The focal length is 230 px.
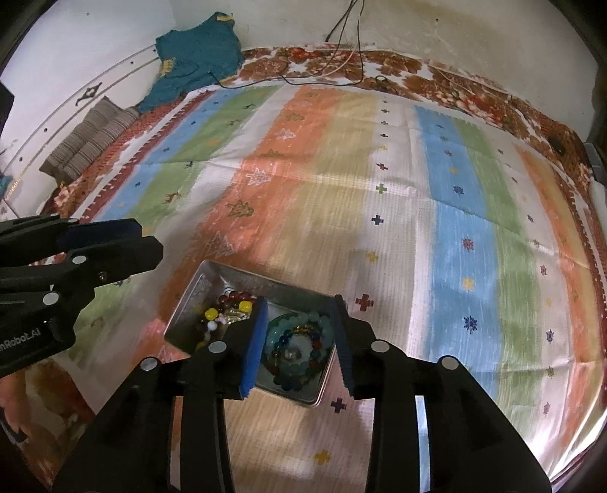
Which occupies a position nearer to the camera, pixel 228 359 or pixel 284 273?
pixel 228 359

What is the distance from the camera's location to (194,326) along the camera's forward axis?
21.0cm

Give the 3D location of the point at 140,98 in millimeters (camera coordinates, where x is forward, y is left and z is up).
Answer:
(684, 718, 665)

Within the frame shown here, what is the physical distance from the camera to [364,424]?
16.6 cm

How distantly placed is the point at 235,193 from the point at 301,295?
214mm

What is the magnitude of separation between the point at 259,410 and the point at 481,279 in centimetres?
31.1

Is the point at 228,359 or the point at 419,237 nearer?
the point at 228,359

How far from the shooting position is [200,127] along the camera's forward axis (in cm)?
47.3

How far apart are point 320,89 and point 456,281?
57.7cm

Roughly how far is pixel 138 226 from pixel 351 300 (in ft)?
0.708

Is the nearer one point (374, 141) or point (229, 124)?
point (374, 141)

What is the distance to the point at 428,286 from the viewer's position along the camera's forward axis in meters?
0.246

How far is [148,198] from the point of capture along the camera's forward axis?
35.3cm

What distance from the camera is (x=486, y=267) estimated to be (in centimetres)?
25.1

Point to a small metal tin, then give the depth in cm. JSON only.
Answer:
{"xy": [197, 291], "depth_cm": 20.8}

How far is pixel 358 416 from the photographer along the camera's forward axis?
171 millimetres

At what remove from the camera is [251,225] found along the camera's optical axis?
0.308 metres

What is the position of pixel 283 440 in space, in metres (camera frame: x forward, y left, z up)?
(0.163, 0.018, -0.180)
